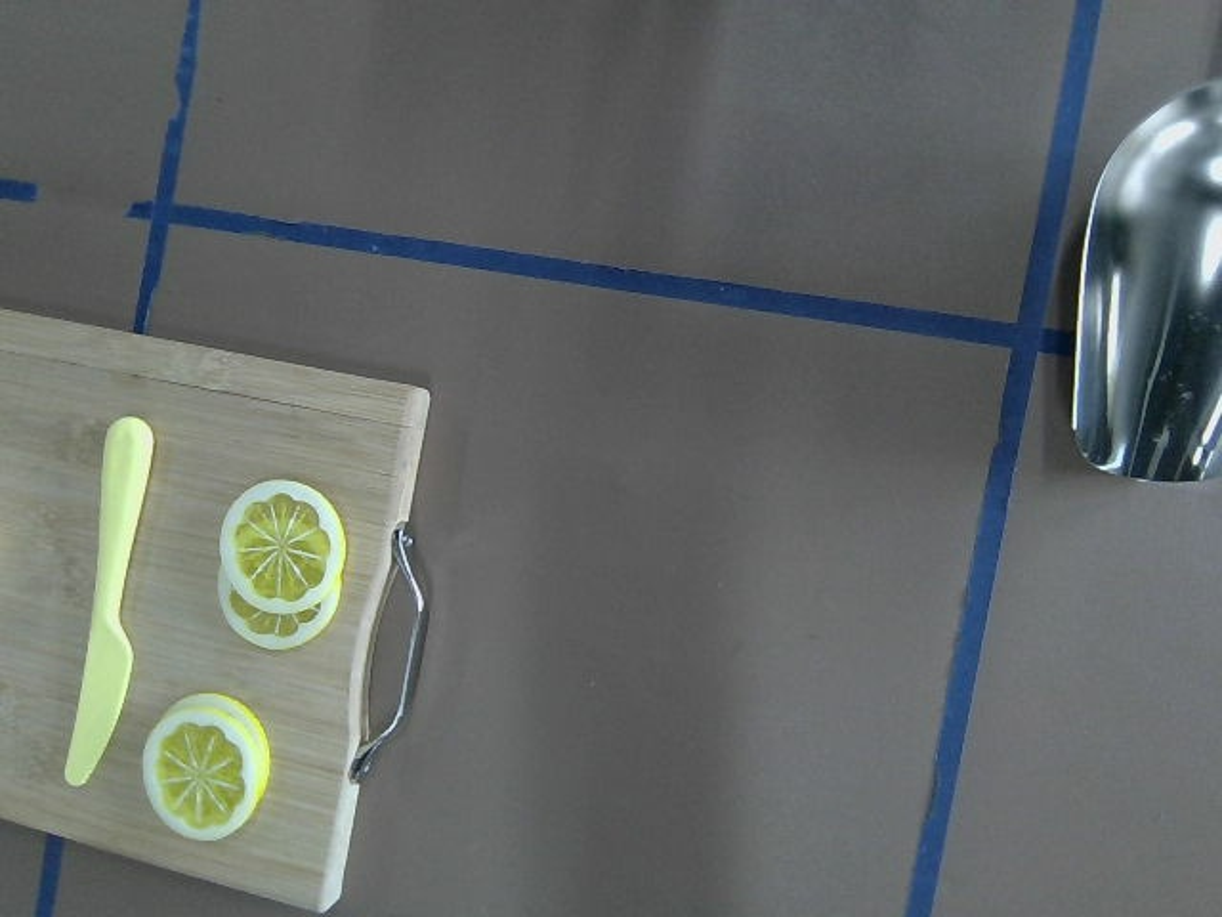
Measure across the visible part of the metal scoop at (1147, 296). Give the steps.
Physical size ≈ 13.4 cm
Edges: (1147, 119), (1147, 478)
Apparent size = 478 - 119 = 359 px
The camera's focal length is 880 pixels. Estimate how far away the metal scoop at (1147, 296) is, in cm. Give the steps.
Depth = focal length × physical size / apparent size = 880 × 13.4 / 359 = 32.8 cm
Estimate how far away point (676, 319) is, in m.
0.387
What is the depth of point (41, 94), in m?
0.442
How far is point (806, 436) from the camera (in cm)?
37.7
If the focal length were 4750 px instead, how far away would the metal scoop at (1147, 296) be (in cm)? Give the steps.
Depth = focal length × physical size / apparent size = 4750 × 13.4 / 359 = 177.3 cm
